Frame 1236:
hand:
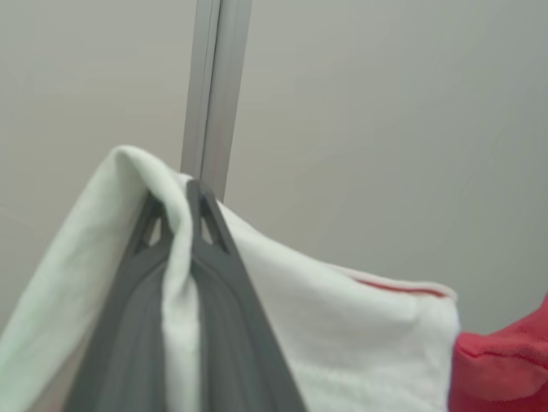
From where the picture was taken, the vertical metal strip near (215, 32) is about 445 mm away.
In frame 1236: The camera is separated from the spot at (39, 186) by 401 mm.
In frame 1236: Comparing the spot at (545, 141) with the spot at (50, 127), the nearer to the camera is the spot at (50, 127).
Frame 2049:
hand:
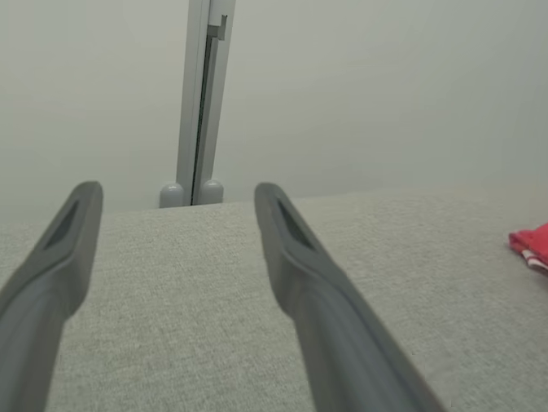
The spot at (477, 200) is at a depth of 459 mm.
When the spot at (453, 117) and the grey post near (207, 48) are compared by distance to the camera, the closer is the grey post near (207, 48).
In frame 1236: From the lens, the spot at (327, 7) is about 506 mm away.
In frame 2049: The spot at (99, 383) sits 174 mm from the camera.
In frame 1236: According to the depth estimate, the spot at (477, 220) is 774 mm from the camera.
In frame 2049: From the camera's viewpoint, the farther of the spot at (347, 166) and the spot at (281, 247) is the spot at (347, 166).
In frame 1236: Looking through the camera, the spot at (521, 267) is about 835 mm away.
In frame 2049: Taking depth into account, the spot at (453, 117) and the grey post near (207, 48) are 524 mm apart.
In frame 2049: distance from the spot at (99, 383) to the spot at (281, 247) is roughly 139 mm
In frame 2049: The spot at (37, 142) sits 490 mm from the camera.
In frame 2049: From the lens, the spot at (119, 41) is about 479 mm away.
